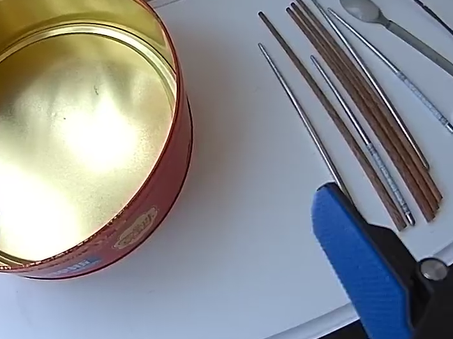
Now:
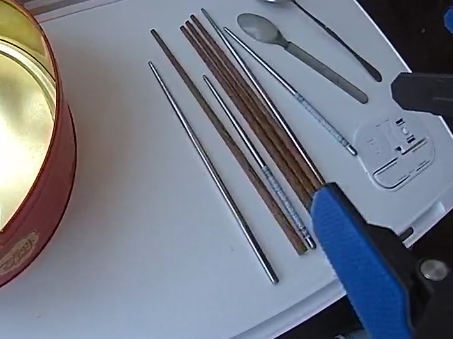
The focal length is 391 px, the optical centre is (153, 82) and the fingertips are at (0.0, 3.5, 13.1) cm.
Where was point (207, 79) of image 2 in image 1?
[314, 59]
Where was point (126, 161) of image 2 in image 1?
[240, 140]
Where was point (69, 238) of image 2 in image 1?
[183, 213]
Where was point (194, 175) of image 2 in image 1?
[303, 153]
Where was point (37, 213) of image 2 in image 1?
[157, 189]
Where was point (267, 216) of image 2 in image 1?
[371, 193]
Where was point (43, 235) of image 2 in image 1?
[161, 211]
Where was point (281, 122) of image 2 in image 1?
[385, 100]
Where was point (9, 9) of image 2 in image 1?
out of view
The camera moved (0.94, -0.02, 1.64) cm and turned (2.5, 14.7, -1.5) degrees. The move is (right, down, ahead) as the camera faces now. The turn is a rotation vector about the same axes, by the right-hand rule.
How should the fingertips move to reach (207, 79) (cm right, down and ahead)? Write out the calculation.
In image 1: (314, 59)
Lens distortion: too large to triangulate
Estimated depth: about 36.0 cm
Right of the camera = (x - centre x) * depth / focal length = (207 - 153) * 36.0 / 391 = 5.0 cm
Down from the camera = (y - centre y) * depth / focal length = (79 - 82) * 36.0 / 391 = -0.3 cm
Offset = (right, down, depth) - fingertips = (5.0, -0.3, 36.0) - (0.0, 3.5, 13.1) = (5.0, -3.8, 22.9) cm
Would closing now pinch that exact spot? no
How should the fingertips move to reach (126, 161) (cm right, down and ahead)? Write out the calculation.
In image 1: (240, 140)
Lens distortion: too large to triangulate
Estimated depth: about 31.5 cm
Right of the camera = (x - centre x) * depth / focal length = (126 - 153) * 31.5 / 391 = -2.2 cm
Down from the camera = (y - centre y) * depth / focal length = (161 - 82) * 31.5 / 391 = 6.4 cm
Offset = (right, down, depth) - fingertips = (-2.2, 6.4, 31.5) - (0.0, 3.5, 13.1) = (-2.2, 2.9, 18.4) cm
Would closing now pinch that exact spot? no
